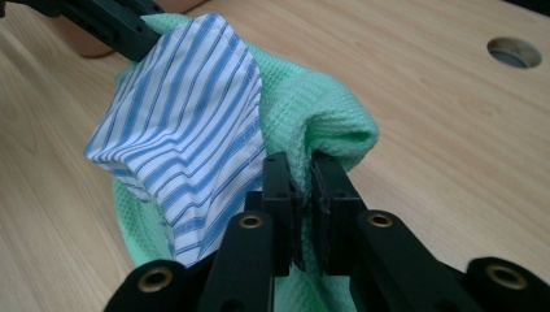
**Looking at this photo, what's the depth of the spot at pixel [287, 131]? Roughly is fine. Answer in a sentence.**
The scene depth at the spot at pixel [287, 131] is 10 cm.

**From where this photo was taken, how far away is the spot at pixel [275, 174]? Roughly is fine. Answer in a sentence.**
The spot at pixel [275, 174] has a depth from the camera of 9 cm.

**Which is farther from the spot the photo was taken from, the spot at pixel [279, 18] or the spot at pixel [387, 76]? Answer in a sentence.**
Of the spot at pixel [279, 18] and the spot at pixel [387, 76], the more distant from the viewpoint is the spot at pixel [279, 18].

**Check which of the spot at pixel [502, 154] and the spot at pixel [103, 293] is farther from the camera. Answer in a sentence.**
When the spot at pixel [502, 154] and the spot at pixel [103, 293] are compared by camera distance, the farther is the spot at pixel [502, 154].

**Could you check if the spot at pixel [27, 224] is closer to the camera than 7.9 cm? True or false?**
False

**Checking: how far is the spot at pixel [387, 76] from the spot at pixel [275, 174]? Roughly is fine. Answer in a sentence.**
The spot at pixel [387, 76] and the spot at pixel [275, 174] sit about 23 cm from each other.

